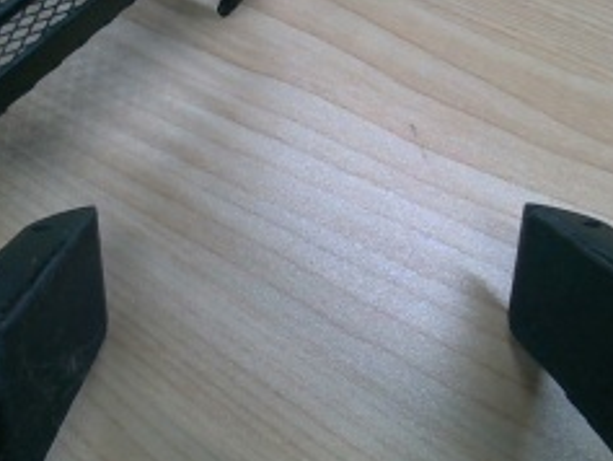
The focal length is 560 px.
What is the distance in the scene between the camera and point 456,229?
0.386 ft

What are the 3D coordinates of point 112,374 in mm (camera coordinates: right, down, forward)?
(-35, 26, 100)

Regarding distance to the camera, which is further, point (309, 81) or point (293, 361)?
point (309, 81)

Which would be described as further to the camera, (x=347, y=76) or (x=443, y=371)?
(x=347, y=76)

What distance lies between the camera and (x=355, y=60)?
0.135m

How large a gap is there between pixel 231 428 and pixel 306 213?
4.4cm

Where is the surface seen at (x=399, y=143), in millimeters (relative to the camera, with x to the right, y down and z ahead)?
(20, -19, 126)

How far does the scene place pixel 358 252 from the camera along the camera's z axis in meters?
0.114

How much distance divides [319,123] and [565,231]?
61 millimetres

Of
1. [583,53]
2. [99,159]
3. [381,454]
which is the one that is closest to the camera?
[381,454]

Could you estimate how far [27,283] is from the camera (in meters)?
0.065

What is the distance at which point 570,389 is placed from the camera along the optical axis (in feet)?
0.263

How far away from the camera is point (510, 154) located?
126 millimetres

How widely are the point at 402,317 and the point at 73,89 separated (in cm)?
8.9

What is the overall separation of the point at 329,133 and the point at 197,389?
61 millimetres

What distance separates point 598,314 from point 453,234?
0.045m

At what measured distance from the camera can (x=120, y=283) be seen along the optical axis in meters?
0.107

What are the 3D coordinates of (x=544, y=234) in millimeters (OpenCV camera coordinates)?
(34, 0, 85)

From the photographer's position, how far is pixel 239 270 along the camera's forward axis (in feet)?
0.362

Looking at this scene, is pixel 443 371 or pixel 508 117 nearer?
pixel 443 371

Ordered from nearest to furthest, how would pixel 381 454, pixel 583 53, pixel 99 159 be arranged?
pixel 381 454 → pixel 99 159 → pixel 583 53

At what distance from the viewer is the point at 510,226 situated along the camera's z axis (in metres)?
0.119

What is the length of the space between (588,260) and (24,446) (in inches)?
2.86
